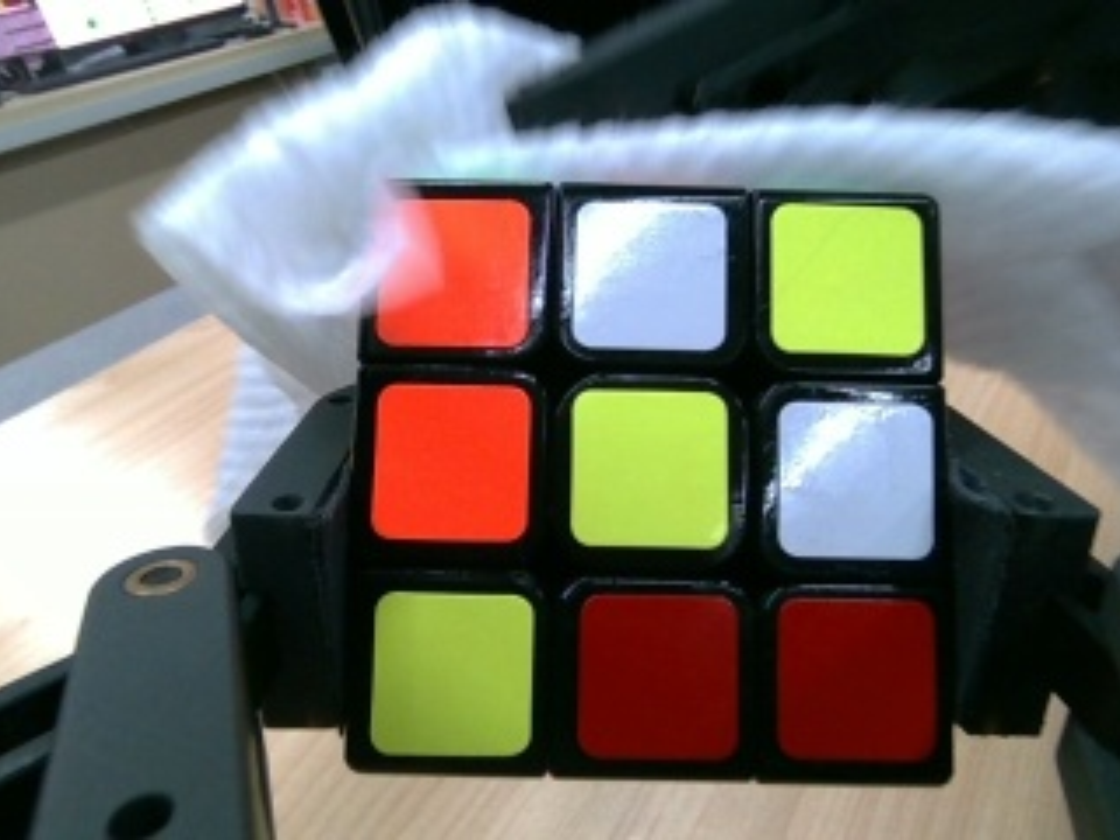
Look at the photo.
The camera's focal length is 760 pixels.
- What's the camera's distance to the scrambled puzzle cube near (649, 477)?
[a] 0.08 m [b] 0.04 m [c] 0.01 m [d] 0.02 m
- [a] 0.08 m
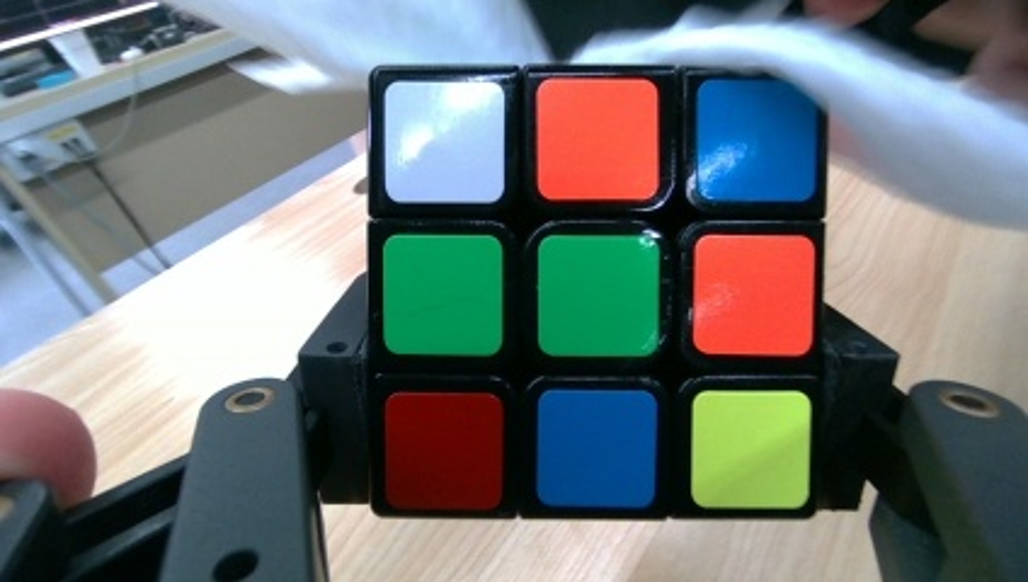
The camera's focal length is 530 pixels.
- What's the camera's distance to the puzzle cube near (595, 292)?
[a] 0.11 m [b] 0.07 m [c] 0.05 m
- [b] 0.07 m
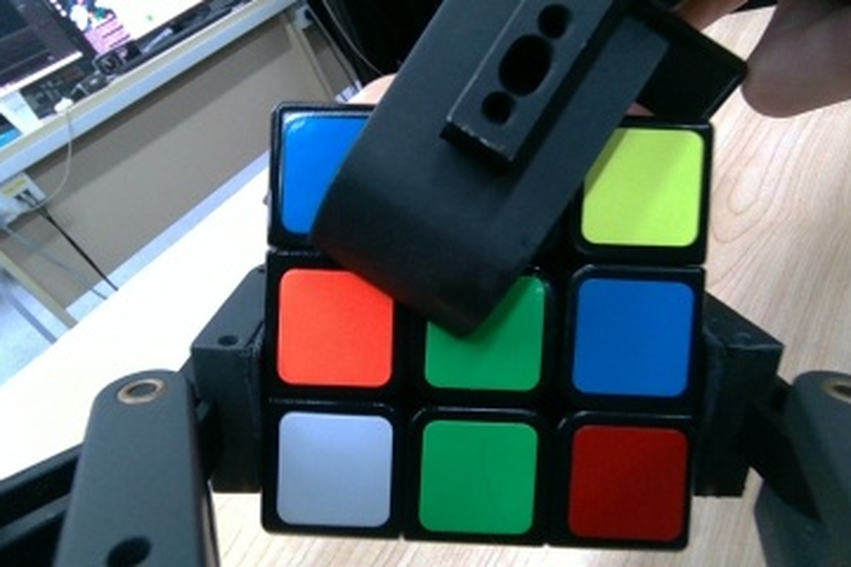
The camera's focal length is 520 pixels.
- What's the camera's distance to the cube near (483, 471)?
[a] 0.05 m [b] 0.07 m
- [b] 0.07 m
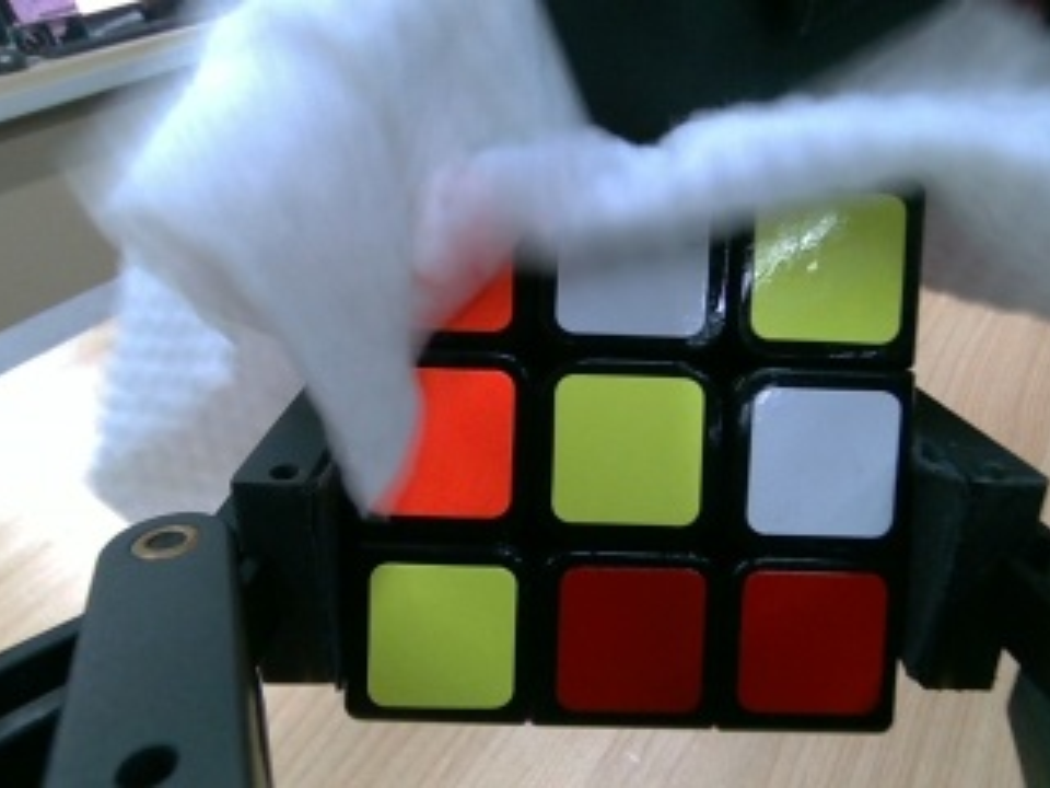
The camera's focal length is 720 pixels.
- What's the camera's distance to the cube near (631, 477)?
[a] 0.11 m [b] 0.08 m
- [b] 0.08 m
